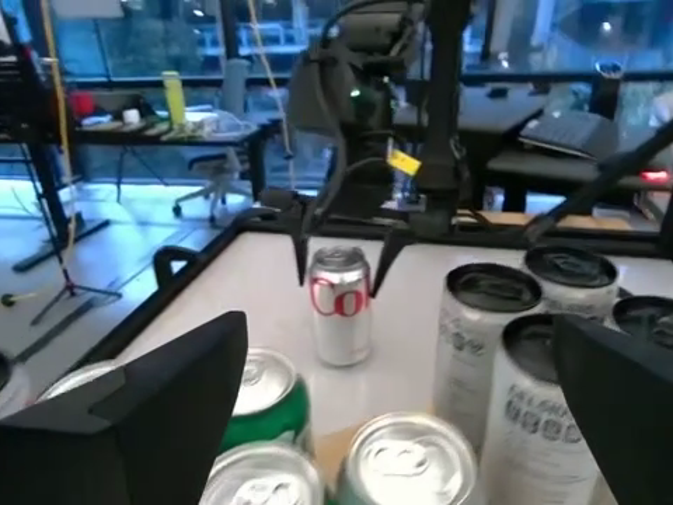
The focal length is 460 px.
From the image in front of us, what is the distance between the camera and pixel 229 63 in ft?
10.244

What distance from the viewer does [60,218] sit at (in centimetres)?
272.4

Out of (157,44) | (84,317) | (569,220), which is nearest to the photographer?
(569,220)

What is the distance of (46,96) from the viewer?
2.157 metres

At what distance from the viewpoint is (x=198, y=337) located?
0.090m

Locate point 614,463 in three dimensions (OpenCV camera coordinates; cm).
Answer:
(5.1, 3.9, 8.2)

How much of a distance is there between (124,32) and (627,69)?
357.0 cm

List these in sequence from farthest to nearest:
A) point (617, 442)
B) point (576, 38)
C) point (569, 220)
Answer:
1. point (576, 38)
2. point (569, 220)
3. point (617, 442)

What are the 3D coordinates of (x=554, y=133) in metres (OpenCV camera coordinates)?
(0.526, -0.286, 1.084)

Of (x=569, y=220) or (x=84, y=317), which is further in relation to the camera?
(x=84, y=317)

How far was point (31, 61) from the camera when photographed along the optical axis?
205.7cm

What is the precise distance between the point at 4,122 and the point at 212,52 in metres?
1.619

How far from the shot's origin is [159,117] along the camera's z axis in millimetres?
2359

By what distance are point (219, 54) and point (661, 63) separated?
122.21 inches

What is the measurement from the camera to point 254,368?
0.253 meters

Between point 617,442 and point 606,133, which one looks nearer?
point 617,442

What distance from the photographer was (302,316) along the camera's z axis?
0.593m

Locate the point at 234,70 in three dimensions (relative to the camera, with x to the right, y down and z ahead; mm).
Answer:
(-694, -1240, 3113)

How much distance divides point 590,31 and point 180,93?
8.728ft

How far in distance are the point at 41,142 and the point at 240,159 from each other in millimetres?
1139

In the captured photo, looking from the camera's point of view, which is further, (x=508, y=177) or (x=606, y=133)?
(x=606, y=133)

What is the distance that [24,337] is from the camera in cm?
200.7

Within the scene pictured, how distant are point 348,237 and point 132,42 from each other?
3.338m
